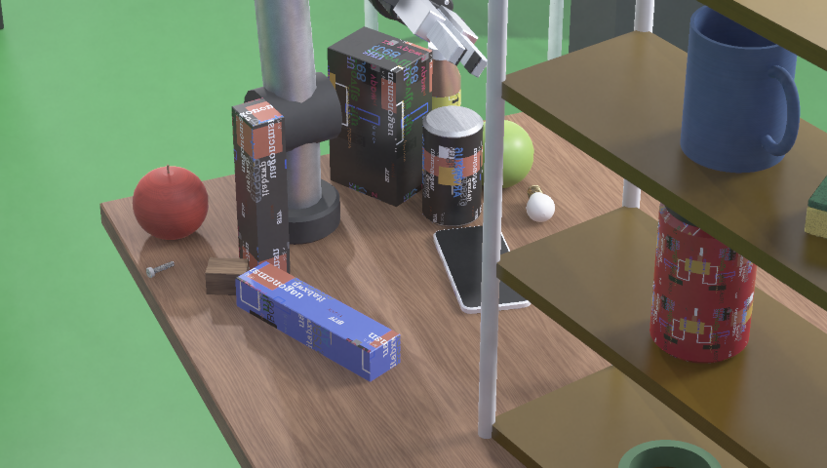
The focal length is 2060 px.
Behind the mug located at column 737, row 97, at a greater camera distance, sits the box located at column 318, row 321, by 0.47 m.
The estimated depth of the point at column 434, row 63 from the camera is 2.35 m.
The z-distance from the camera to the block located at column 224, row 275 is 2.16 m.
